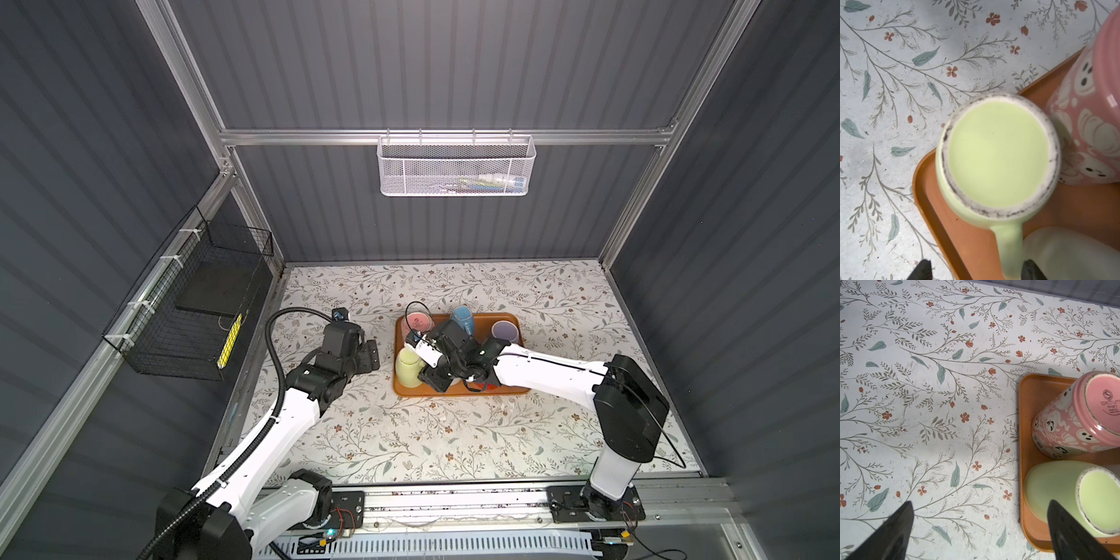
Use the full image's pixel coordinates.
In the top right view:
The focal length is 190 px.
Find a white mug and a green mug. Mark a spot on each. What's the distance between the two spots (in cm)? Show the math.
White mug: at (1082, 260), depth ≈ 10.6 cm
Green mug: at (997, 155), depth ≈ 9.1 cm
Offset in the image plane ≈ 7.4 cm
Depth offset = 10.6 − 9.1 = 1.5 cm
Distance = √(offset in the image plane² + depth offset²) = √(7.4² + 1.5²) = 7.6 cm
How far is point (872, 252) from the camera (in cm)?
18.4
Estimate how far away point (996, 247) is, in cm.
17.9
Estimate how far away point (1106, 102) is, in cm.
8.5
